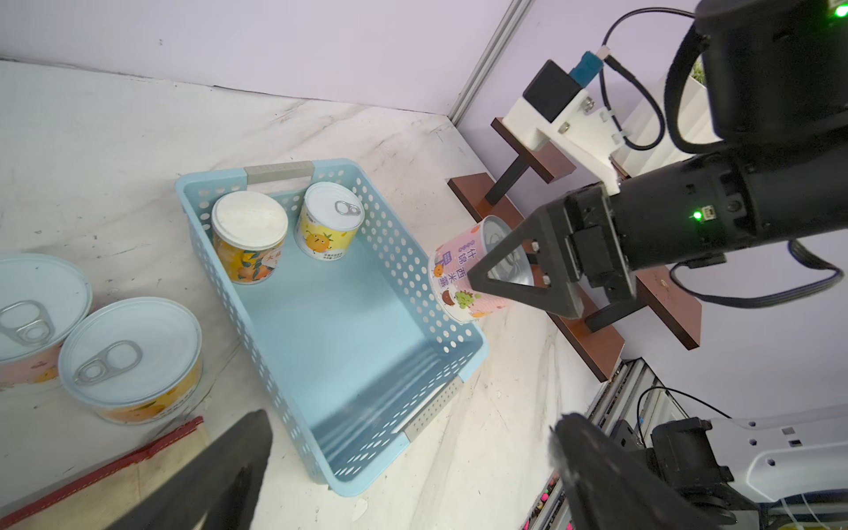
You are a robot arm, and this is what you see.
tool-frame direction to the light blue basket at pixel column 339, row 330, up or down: down
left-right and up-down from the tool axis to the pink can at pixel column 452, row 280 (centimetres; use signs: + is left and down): -2.9, +3.8
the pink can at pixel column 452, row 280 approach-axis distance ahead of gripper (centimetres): 15.3
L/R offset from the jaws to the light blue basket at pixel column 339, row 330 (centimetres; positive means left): +9.1
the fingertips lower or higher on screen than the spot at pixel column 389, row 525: higher
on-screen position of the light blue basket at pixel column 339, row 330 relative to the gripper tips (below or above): above
